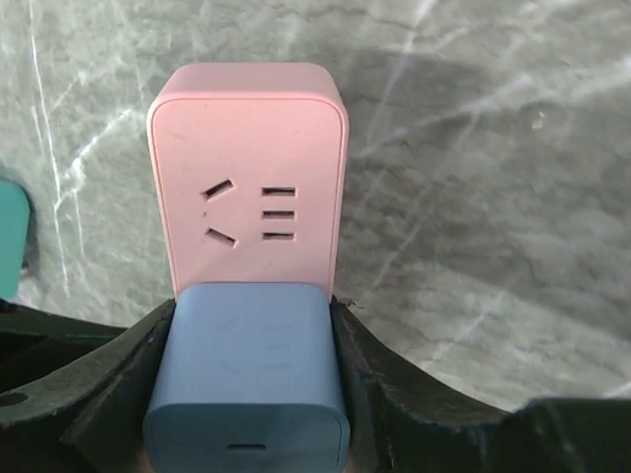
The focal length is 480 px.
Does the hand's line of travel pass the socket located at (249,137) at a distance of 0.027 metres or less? no
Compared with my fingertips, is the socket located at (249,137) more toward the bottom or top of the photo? top
